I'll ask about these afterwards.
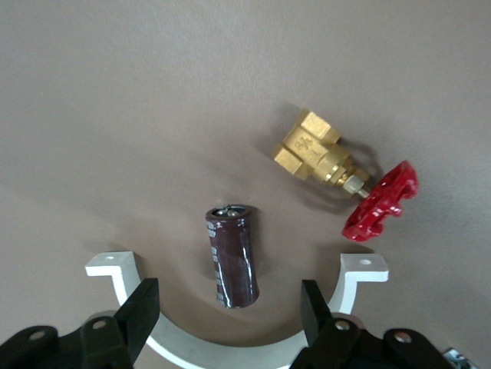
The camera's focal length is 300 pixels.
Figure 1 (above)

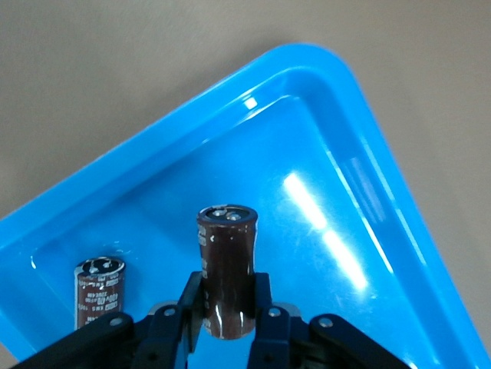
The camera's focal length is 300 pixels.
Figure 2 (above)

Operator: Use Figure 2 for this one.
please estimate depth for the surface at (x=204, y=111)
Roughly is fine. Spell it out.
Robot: Sixteen centimetres.
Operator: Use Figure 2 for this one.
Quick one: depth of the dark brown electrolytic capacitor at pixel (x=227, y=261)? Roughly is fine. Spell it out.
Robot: Fourteen centimetres.
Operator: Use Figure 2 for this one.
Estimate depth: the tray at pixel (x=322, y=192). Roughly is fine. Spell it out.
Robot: Twenty centimetres.
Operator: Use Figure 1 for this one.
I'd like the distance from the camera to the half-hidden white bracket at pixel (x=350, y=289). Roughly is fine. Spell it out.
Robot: Eighteen centimetres.
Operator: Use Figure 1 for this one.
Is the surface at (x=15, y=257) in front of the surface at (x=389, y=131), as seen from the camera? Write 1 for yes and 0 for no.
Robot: 0
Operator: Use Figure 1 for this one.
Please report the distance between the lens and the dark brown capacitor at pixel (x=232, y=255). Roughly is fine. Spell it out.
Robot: Eighteen centimetres.
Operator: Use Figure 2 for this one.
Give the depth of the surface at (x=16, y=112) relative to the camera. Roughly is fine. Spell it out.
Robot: Nineteen centimetres.
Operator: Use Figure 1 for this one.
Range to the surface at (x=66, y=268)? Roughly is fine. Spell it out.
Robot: Twenty-three centimetres.
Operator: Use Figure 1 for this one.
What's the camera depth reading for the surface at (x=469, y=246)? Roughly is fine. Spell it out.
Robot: Nineteen centimetres.
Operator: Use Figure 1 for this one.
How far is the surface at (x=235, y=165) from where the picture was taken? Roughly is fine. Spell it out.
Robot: Twenty centimetres.
